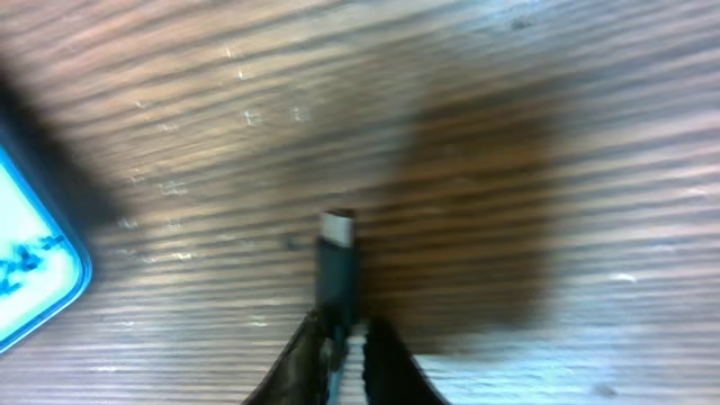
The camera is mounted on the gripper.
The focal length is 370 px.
Question: depth from camera for the point at [656, 261]
In centimetres, please. Leave out the unit.
Answer: 7.7

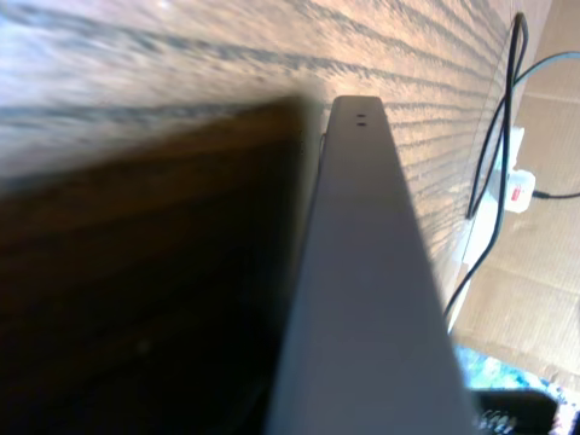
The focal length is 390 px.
Question: depth from camera for the point at [438, 67]
In centimetres, please. Leave out the unit.
Answer: 13.8

